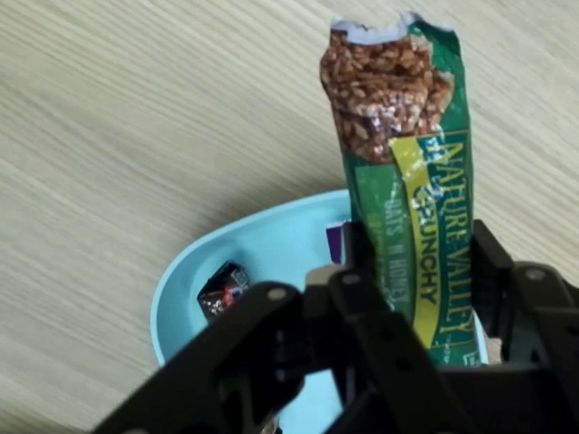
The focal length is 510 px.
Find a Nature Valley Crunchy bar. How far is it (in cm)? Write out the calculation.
Location: (393, 77)
Edges: (352, 199), (471, 185)
Span in pixels = √((471 − 352)² + (199 − 185)²) = 120 px
True span ≈ 3.6 cm
Depth = focal length × true span ÷ span in pixels = 510 × 3.6 ÷ 120 = 15.3 cm
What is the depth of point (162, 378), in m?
0.094
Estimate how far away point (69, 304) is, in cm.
31.8
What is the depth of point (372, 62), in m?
0.143
